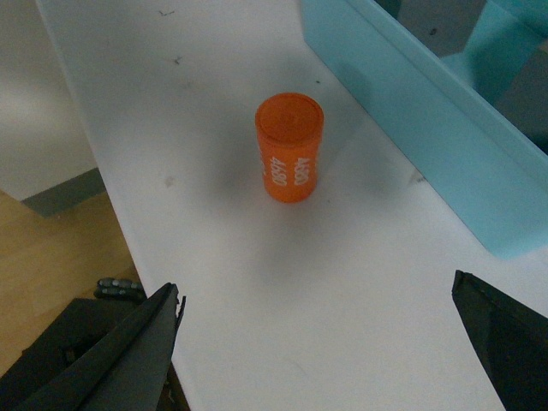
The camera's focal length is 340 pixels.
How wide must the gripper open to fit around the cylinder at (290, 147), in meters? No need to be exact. 0.04 meters.
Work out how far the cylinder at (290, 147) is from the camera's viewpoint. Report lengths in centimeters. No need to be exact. 22 centimeters.
